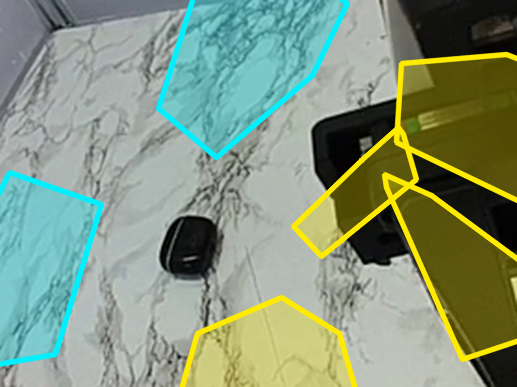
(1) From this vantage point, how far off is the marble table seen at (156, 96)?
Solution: 671 mm
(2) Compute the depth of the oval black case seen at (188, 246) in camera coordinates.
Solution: 513 mm
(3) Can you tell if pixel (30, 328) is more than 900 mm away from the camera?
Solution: no
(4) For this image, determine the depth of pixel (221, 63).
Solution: 664 mm
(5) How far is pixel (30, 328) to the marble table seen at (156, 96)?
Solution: 279 mm
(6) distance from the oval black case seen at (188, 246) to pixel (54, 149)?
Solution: 266 mm
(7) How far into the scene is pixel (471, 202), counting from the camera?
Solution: 129 mm
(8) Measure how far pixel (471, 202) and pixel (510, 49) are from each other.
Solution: 47 mm
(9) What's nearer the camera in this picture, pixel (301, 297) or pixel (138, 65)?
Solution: pixel (301, 297)
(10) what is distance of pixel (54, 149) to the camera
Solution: 690 mm
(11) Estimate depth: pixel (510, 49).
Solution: 90 mm
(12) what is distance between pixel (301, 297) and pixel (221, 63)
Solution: 301 mm
